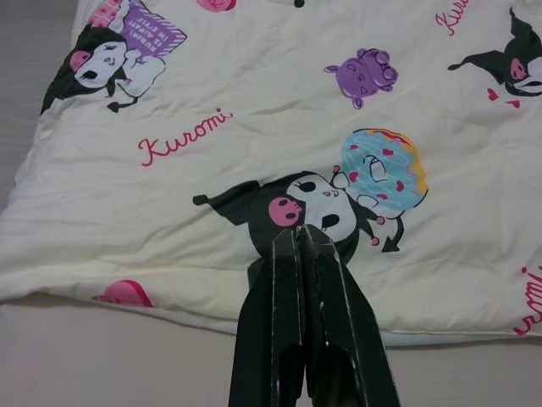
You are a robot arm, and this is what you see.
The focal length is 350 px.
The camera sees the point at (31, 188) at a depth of 43.1cm.
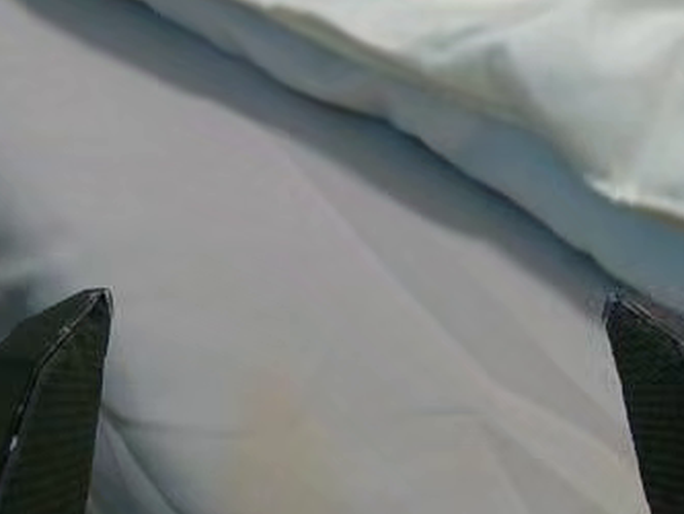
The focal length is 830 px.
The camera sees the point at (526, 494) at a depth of 15.3cm.
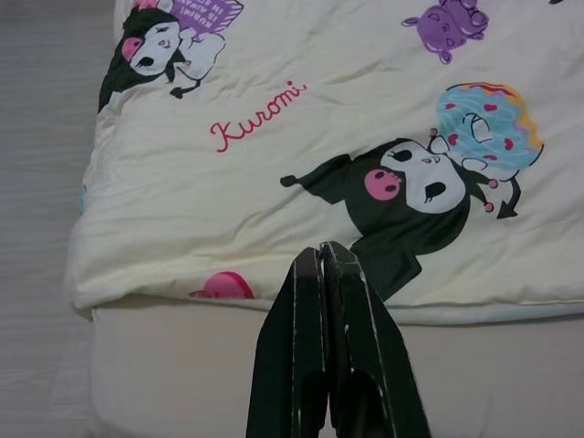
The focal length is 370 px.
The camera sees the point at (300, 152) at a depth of 42.9cm.
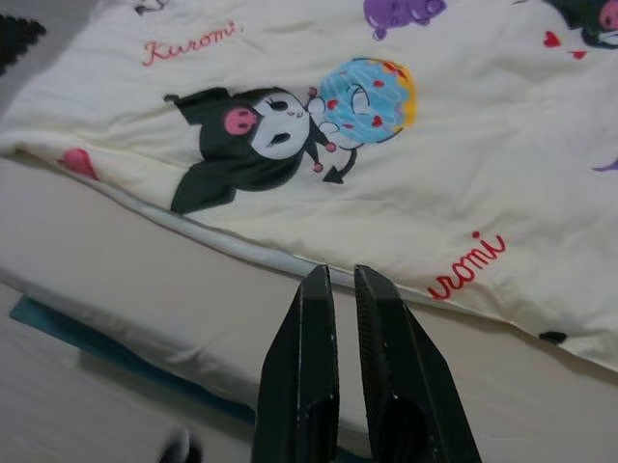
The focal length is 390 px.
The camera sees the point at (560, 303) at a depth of 29.2cm.
